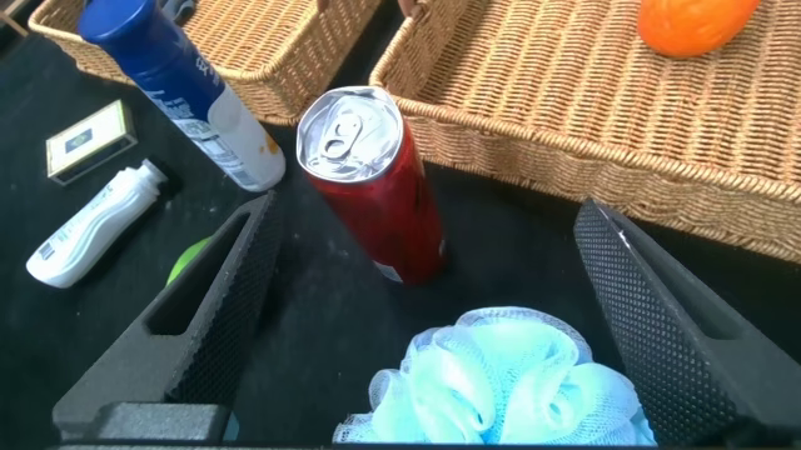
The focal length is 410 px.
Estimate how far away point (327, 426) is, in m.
0.268
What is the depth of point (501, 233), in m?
0.294
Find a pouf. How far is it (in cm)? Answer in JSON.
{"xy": [502, 388], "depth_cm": 16.8}
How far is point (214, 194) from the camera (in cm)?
38.5
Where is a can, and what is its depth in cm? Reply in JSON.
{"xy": [369, 175], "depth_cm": 17.8}
